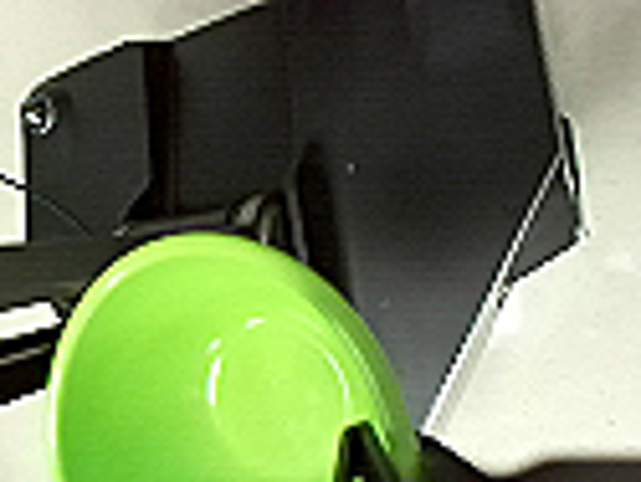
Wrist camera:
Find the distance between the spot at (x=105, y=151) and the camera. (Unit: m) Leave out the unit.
0.572
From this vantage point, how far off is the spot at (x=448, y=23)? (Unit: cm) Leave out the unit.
41.6
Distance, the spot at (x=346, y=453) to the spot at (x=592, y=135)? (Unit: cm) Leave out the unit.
64.6
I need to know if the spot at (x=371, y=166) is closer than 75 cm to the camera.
yes
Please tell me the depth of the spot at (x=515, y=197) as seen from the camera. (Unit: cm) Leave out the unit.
38.5
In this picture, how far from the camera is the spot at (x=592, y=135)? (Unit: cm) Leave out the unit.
62.5
